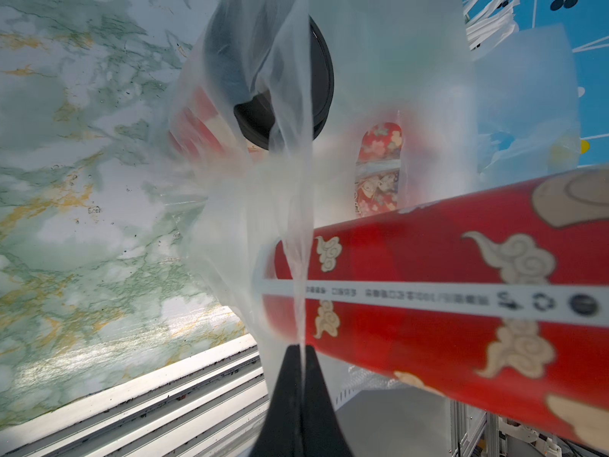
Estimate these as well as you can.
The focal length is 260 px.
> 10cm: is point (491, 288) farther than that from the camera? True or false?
False
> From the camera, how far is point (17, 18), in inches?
Maybe 7.4in.
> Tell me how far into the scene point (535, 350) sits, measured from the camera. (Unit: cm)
Maybe 6.4cm.
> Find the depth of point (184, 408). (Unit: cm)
That's 29.2cm.
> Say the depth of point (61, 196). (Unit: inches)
About 8.3in.
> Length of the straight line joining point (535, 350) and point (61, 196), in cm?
About 30.9cm apart.
